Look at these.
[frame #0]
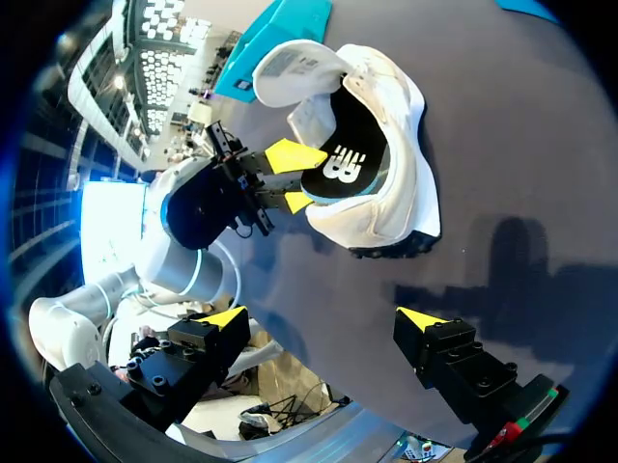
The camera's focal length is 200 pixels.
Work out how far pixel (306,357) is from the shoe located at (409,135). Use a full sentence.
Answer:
The estimated distance from the shoe located at (409,135) to pixel (306,357) is 13.9 inches.
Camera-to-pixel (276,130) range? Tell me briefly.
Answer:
The camera is separated from pixel (276,130) by 16.0 inches.
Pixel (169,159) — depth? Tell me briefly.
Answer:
In camera coordinates, pixel (169,159) has a depth of 204.9 inches.
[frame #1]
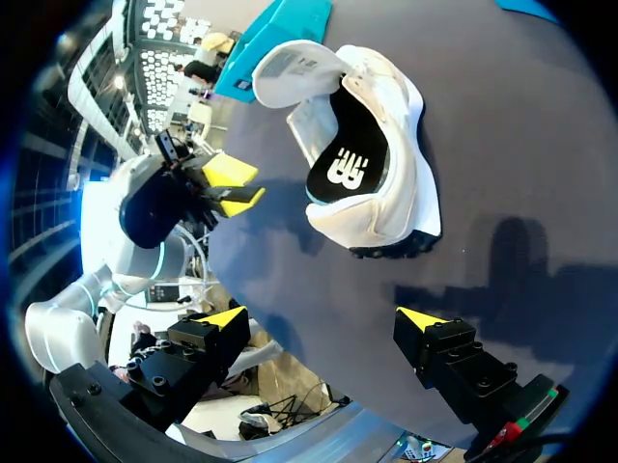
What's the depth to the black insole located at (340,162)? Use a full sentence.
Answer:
The distance from the camera to the black insole located at (340,162) is 6.4 inches.
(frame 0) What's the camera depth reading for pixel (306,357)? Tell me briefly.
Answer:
Looking through the camera, pixel (306,357) is about 12.2 inches away.
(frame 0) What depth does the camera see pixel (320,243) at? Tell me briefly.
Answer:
Pixel (320,243) lies at roughly 11.5 inches from the camera.
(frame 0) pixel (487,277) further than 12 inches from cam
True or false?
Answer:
False
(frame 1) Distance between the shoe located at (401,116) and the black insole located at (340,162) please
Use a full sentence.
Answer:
The distance separating the shoe located at (401,116) and the black insole located at (340,162) is roughly 2.6 inches.
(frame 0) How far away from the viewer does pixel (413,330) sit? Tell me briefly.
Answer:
The distance between the lens and pixel (413,330) is 3.2 inches.
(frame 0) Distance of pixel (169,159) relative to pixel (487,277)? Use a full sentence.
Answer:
In the real scene, pixel (487,277) and pixel (169,159) are separated by 313.2 inches, point to point.
